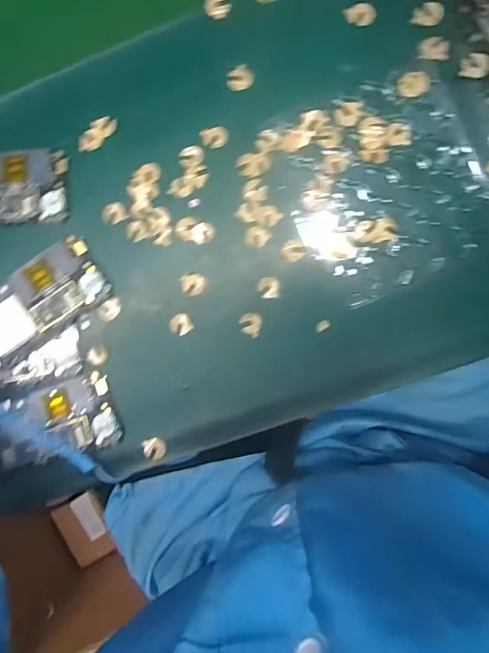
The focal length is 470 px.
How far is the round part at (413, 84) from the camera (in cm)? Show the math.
Edges: (396, 84), (430, 84)
Physical size: about 2.7 cm
Apparent size = 430 - 396 = 34 px
Distance from the camera = focal length * physical size / apparent size = 470 * 2.7 / 34 = 37.3 cm
